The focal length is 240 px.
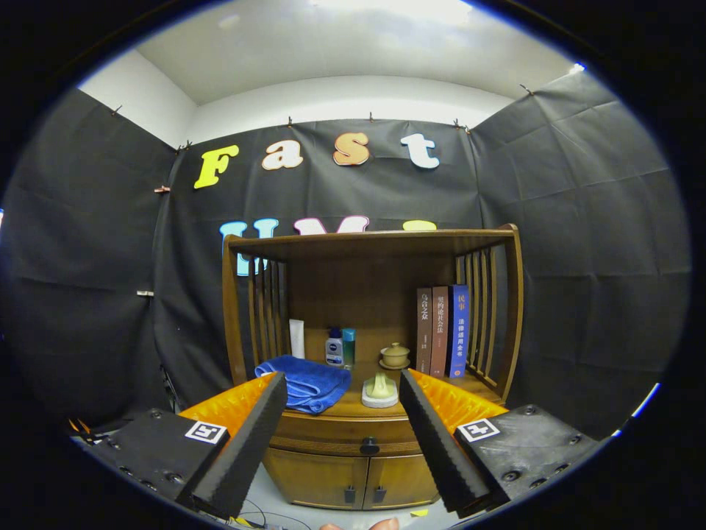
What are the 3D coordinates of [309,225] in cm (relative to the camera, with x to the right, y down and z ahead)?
(-20.2, -21.4, 111.2)

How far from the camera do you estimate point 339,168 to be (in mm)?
1176

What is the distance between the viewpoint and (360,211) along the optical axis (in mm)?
1125

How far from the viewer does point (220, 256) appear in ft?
3.554

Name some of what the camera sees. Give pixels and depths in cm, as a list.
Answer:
- closed drawer (369, 429): 35.2 cm

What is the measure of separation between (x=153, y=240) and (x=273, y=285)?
106.7 cm

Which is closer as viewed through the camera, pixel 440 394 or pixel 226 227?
pixel 440 394

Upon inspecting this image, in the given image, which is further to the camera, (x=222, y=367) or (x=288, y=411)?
(x=222, y=367)

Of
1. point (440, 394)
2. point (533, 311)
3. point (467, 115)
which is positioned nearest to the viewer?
point (440, 394)

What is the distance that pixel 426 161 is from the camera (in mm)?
1179

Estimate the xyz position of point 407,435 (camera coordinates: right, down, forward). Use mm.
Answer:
(112, 378, 347)

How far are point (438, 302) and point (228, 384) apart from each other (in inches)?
46.47

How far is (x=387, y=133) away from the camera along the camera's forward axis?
1232 millimetres

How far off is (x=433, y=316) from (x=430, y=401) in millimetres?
482

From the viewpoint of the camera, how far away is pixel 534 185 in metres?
0.819

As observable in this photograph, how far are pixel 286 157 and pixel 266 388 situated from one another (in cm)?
138.1

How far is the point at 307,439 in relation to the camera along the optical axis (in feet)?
1.194

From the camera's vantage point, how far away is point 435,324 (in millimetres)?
544
